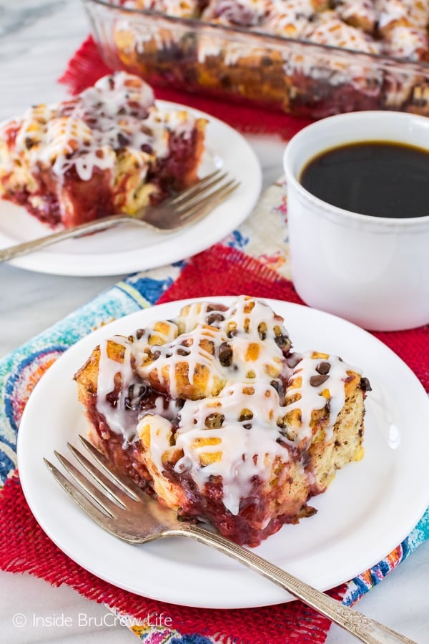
**How far away does the dessert portion on plate at pixel (224,416) sit from the point where this was shot in inches? Just the number.**
18.1

**Determine the distance from the dessert portion on plate at pixel (224,416) to the spot at (79,291). Give it in inches. Just the number.**
7.7

**How much distance lies between the spot at (116,459) and the spot at (381,143), point to point in inches? Just the number.**
8.9

**Tell me the distance from the camera to the spot at (79,291). Give it in inches. Just the number.**
24.8

